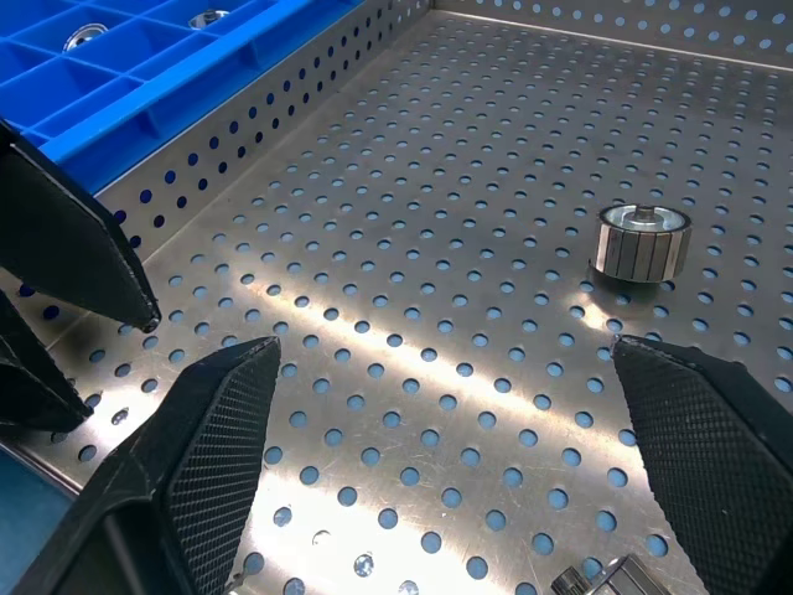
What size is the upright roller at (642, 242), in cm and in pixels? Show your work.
True size: about 3.6 cm
Edges: (637, 283), (648, 206)
Size in pixels = sqrt((648 - 637)^2 + (283 - 206)^2) = 78 px
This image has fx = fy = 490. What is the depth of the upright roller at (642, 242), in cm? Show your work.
Depth = focal length * true size / size in pixels = 490 * 3.6 / 78 = 22.6 cm
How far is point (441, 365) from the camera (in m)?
0.211
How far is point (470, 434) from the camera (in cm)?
19.1
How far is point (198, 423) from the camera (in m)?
0.067
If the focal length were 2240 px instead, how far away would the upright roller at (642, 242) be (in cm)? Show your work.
Depth = focal length * true size / size in pixels = 2240 * 3.6 / 78 = 103.4 cm
